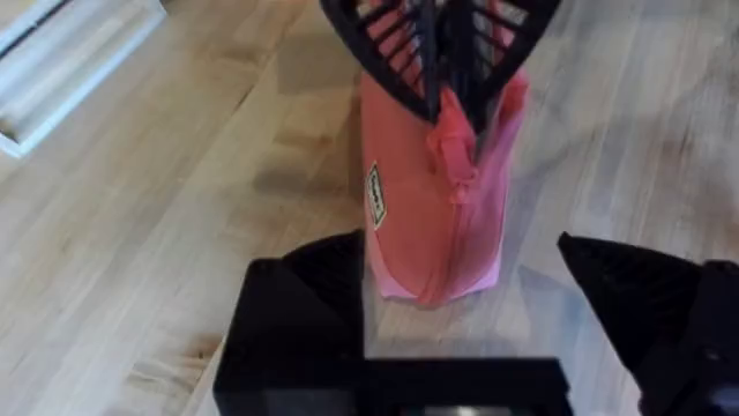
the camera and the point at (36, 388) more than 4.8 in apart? yes
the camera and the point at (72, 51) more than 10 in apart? yes
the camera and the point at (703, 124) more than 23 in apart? no
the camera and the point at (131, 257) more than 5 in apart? yes
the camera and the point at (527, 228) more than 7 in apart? yes
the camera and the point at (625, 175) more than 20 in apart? no
